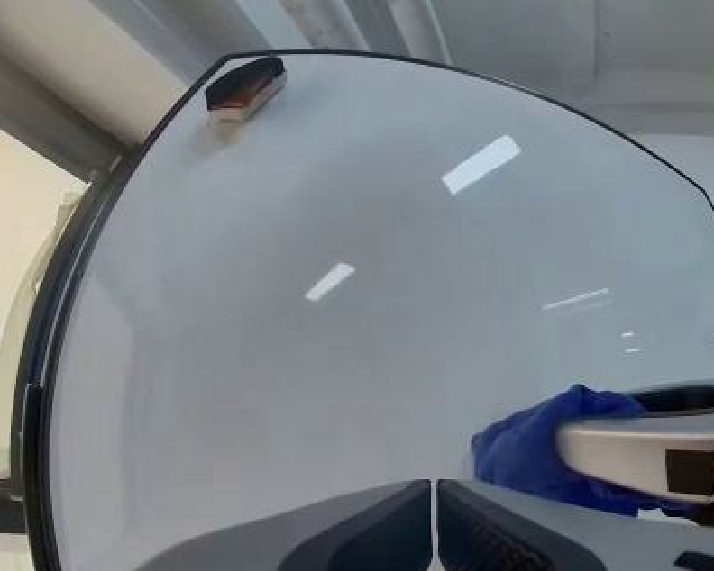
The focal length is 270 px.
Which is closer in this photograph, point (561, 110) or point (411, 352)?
point (411, 352)

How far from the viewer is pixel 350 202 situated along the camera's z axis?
267mm

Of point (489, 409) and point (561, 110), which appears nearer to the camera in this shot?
point (489, 409)

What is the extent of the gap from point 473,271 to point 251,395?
20.8cm

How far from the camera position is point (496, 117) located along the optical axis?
355mm

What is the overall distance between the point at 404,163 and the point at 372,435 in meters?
0.27

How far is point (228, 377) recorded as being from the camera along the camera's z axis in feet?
0.65

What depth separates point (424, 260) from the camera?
0.24 metres

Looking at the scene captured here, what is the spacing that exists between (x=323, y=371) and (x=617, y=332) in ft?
0.97

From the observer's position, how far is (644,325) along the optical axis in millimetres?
199

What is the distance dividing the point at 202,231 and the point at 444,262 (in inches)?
8.88

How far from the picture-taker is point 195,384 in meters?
0.20

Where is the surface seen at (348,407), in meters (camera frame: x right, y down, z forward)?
(-0.009, 0.086, 0.184)

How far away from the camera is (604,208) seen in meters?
0.28

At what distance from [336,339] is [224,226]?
0.15m

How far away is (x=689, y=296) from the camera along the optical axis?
217mm

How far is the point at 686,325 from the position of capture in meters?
0.20

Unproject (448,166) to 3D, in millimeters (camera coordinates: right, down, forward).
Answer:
(95, -139, 294)

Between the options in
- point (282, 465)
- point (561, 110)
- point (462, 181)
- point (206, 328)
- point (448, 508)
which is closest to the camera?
point (448, 508)

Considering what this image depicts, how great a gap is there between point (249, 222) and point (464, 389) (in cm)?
23.9

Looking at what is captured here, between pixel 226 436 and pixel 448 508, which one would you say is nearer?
pixel 448 508

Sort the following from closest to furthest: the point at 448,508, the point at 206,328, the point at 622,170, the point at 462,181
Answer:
the point at 448,508, the point at 206,328, the point at 462,181, the point at 622,170

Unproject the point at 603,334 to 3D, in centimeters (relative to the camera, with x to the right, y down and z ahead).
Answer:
(24.4, 3.9, 19.7)
